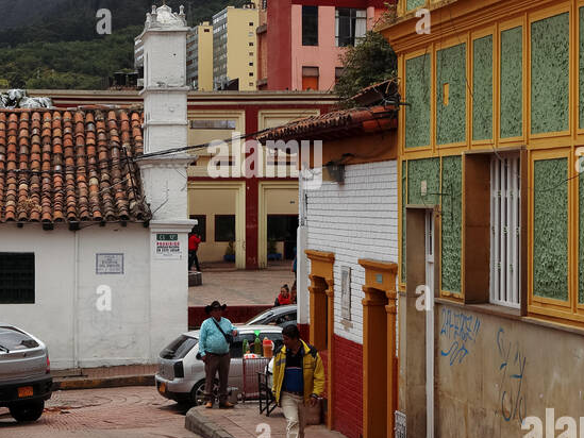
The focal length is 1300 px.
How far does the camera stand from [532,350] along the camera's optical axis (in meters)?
12.1

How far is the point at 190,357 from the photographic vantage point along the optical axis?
21.9 meters

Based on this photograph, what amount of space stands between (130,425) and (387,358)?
575 cm

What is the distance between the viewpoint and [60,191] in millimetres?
26668

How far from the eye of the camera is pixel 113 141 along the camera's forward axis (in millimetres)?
28756

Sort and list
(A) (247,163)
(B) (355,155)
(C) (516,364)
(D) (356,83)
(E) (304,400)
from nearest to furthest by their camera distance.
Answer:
(C) (516,364), (E) (304,400), (B) (355,155), (D) (356,83), (A) (247,163)

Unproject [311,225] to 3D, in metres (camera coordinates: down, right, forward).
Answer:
(0.11, 0.29, 19.98)

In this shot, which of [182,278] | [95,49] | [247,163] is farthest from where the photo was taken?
[95,49]

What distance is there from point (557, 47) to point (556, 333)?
2.55 m

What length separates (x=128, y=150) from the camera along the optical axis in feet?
93.1

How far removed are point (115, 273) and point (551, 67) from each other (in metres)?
16.0

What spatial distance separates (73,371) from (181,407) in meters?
4.46

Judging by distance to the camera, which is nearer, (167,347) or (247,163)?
(167,347)

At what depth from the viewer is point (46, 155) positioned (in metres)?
27.9

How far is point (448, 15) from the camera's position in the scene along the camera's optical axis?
14001 millimetres

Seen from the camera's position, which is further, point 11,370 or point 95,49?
point 95,49

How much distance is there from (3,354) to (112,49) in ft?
180

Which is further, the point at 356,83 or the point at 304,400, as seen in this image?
the point at 356,83

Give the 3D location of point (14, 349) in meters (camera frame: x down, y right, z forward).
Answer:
(2.02, -4.30, 20.01)

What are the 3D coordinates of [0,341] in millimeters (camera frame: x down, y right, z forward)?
(1906, -4523, 20063)

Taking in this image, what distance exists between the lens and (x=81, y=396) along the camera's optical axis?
24.4 meters

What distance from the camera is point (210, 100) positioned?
47701mm

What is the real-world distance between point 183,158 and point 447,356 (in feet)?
43.3
